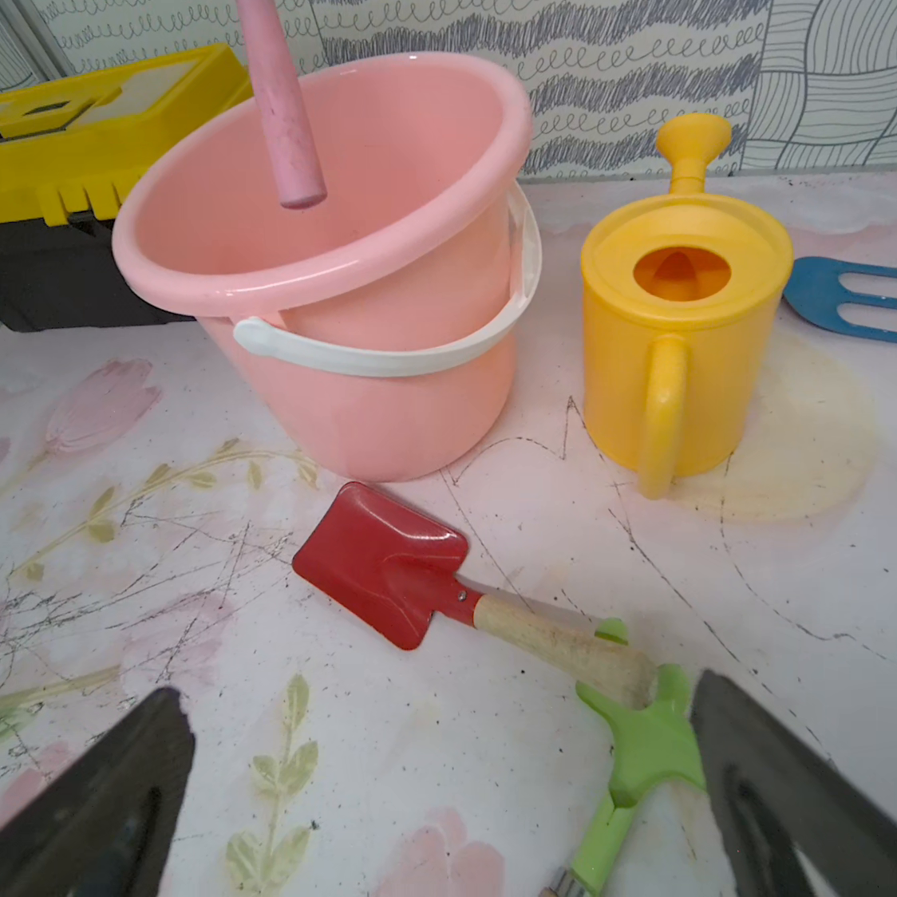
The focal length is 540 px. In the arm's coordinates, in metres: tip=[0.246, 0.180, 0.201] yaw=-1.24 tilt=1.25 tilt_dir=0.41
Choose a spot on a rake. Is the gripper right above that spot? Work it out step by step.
Rake: at (647, 736)
Where the gripper would land: (532, 864)
Gap right in the image: about 0.056 m
Gap up in the image: about 0.041 m
Image right, in the arm's axes = (cos(yaw), sin(yaw)) = (cos(-1.24), sin(-1.24)) = (0.325, -0.946)
Image up, in the arm's axes = (-sin(yaw), cos(yaw)) = (0.946, 0.325)
Move = gap right * image right + gap up * image up = 0.056 * (0.325, -0.946) + 0.041 * (0.946, 0.325) = (0.057, -0.040) m
New position = tip + move = (0.246, 0.180) + (0.057, -0.040) = (0.303, 0.140) m
Length of the move = sqrt(0.057^2 + (-0.040)^2) = 0.070 m
Lined up (within 0.02 m)? 0.070 >= 0.02, so no
